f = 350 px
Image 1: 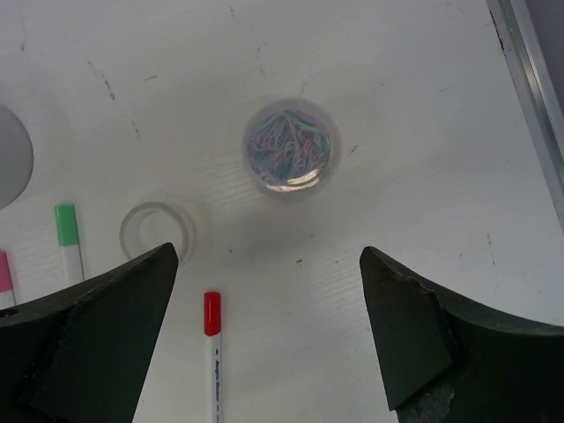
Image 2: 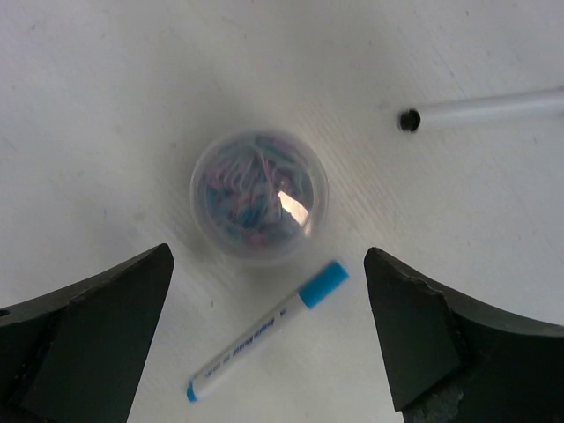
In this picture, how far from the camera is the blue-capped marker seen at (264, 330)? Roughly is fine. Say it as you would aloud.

two hundred nine millimetres

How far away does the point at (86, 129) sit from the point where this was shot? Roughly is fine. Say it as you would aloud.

one hundred eighty-six millimetres

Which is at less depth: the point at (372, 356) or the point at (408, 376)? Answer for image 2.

the point at (408, 376)

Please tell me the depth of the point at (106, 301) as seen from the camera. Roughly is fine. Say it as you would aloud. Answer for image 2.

ninety-three millimetres

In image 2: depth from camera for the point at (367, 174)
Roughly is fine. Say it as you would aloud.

one hundred ninety-six millimetres

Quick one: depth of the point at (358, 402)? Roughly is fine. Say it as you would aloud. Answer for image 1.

two hundred sixty-six millimetres

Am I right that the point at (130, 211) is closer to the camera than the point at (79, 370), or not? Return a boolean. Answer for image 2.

false

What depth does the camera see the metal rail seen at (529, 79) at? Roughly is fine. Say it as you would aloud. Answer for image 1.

two hundred fifty-seven millimetres

